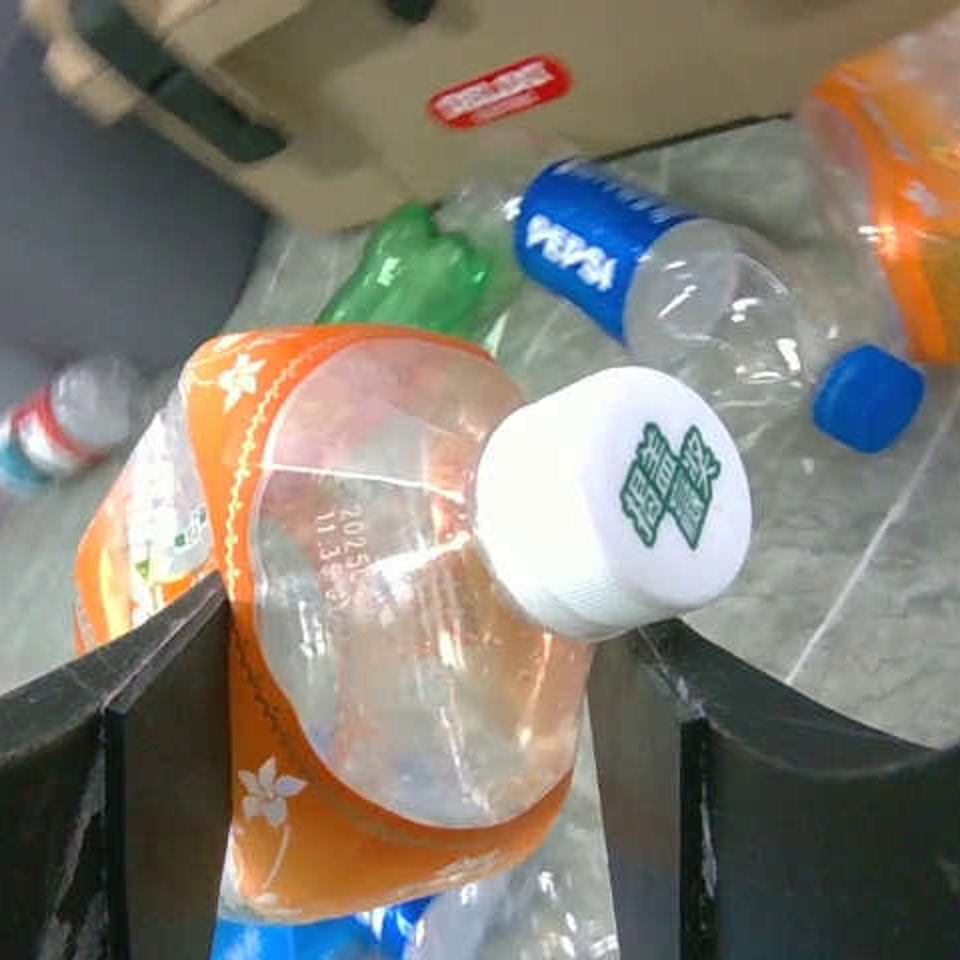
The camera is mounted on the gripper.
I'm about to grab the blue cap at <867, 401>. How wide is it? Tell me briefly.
Probably around 0.030 m.
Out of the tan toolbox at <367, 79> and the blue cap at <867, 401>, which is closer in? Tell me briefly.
The blue cap, it seems.
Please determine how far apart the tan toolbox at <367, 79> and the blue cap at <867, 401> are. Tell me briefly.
Looks like 0.274 m.
